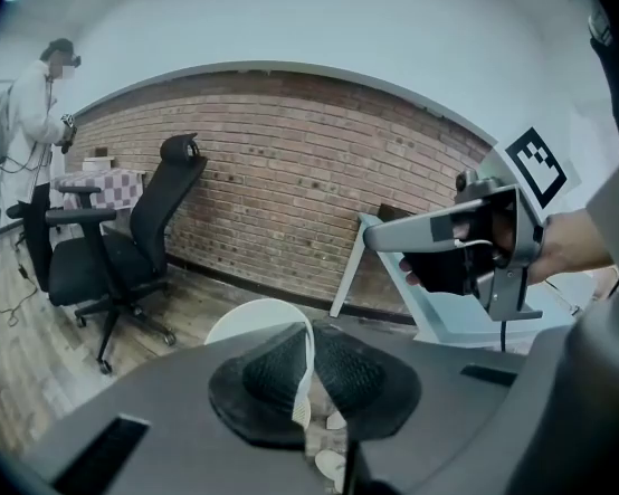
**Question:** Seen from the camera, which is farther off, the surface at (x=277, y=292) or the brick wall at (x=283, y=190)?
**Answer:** surface at (x=277, y=292)

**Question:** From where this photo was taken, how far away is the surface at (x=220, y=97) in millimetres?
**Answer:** 718

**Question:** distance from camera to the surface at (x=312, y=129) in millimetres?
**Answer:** 775

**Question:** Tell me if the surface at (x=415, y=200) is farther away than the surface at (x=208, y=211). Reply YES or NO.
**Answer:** NO

